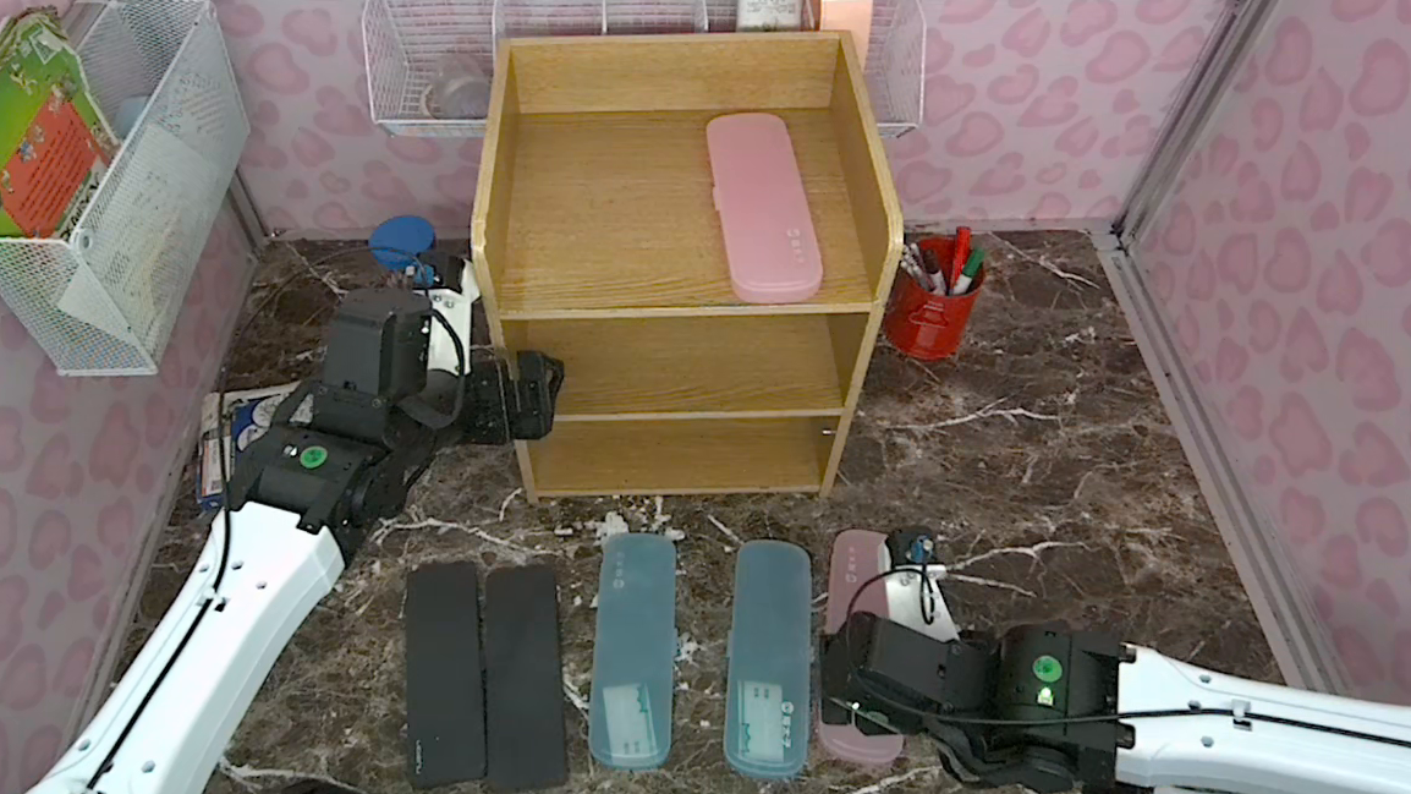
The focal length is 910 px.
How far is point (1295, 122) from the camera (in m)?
0.974
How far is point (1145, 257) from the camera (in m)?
1.263
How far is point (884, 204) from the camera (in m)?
0.696
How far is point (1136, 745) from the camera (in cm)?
48.9
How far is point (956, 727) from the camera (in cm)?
55.5
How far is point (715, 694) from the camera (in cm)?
85.4
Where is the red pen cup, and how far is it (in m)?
(927, 313), 1.058 m
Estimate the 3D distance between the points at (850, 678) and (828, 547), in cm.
37.2
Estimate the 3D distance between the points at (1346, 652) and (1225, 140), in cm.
57.1
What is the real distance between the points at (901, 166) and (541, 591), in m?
0.709
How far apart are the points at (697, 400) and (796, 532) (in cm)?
20.8
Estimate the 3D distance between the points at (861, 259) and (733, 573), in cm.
35.7
